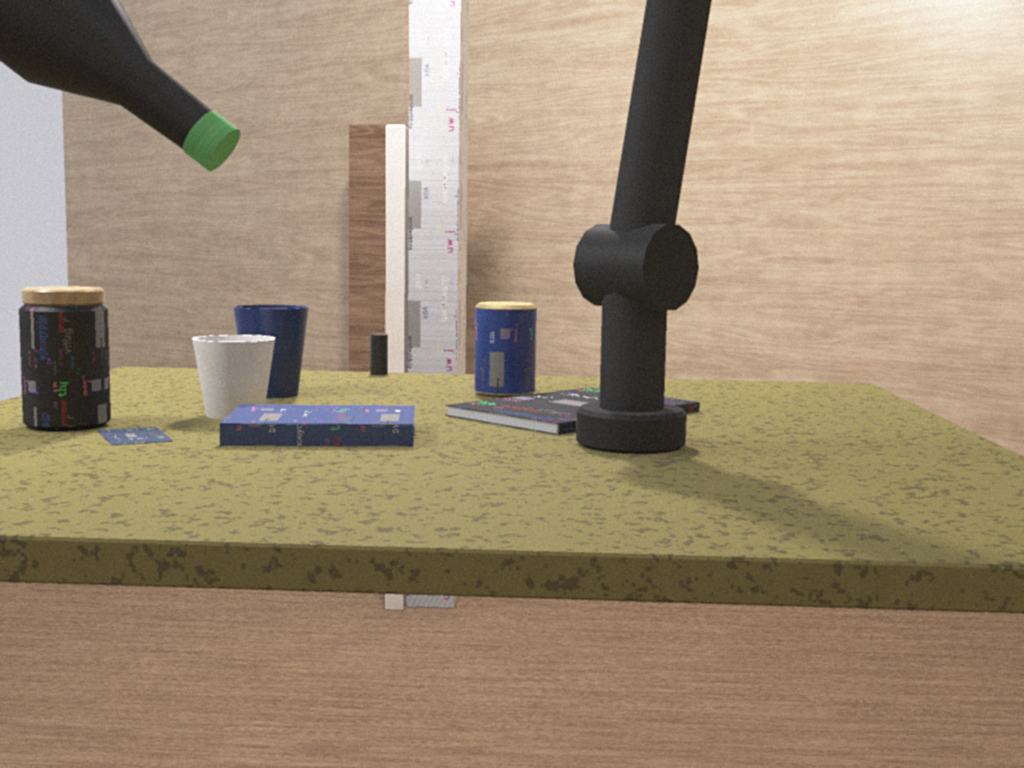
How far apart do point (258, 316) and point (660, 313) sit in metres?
0.503

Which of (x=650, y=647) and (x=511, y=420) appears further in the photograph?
(x=650, y=647)

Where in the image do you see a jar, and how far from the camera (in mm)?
[64, 359], 1089 mm

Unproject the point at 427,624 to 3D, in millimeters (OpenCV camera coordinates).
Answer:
(-211, 600, 2914)

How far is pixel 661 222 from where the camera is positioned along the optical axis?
103.6 centimetres

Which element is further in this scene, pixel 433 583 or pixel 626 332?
pixel 626 332

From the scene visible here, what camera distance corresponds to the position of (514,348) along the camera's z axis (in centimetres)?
137.6

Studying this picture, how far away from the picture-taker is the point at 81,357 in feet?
3.597

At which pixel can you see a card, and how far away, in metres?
(134,436), 1.079 metres

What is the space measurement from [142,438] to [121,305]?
4.832 meters

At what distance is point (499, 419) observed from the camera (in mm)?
1187

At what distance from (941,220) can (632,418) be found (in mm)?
2519

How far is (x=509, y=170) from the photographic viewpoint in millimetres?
4142

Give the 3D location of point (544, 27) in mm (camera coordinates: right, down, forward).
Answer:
(111, -1220, 3997)

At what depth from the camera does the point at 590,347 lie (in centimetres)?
399.9

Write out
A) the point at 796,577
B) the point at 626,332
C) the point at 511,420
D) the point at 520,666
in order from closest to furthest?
the point at 796,577 < the point at 626,332 < the point at 511,420 < the point at 520,666

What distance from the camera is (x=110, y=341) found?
18.733 ft

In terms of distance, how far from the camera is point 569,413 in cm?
119.3

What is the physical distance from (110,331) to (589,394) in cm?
482.6
